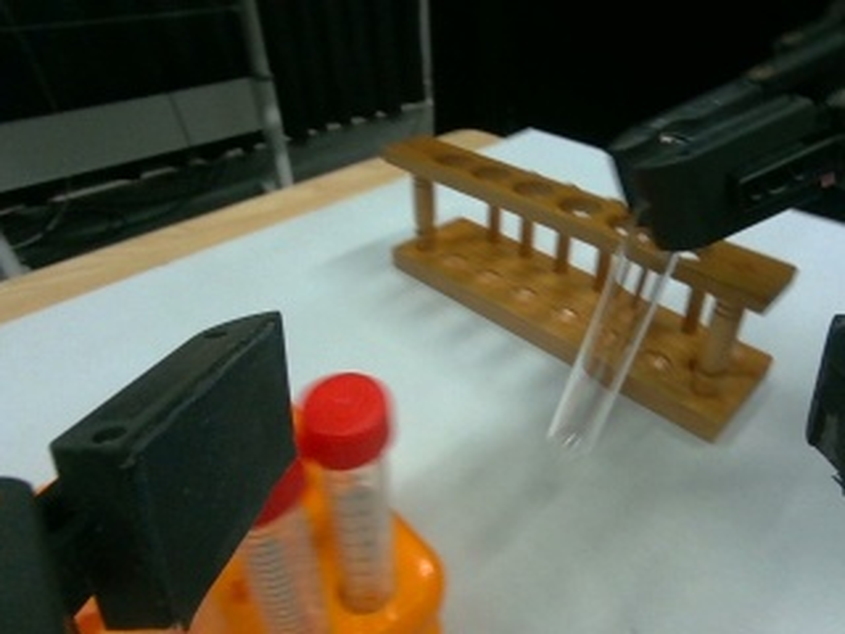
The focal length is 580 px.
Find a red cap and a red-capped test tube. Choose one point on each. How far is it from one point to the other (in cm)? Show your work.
Red cap: at (341, 429), depth: about 12.2 cm
Red-capped test tube: at (281, 556), depth: about 12.4 cm
Offset in the image plane: about 3.2 cm
Depth offset = 12.4 - 12.2 = 0.2 cm
Total distance = sqrt(offset in the image plane^2 + depth offset^2) = sqrt(3.2^2 + 0.2^2) = 3.2 cm
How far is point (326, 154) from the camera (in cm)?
224.2
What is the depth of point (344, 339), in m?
0.338
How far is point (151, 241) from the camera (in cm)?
46.6
